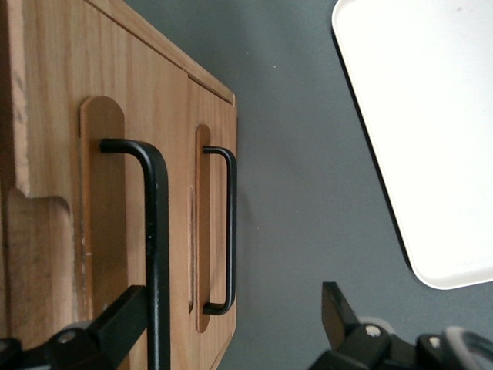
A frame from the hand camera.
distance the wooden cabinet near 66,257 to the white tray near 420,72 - 39.8 cm
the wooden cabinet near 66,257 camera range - 13.2 cm
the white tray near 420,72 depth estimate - 35.2 cm
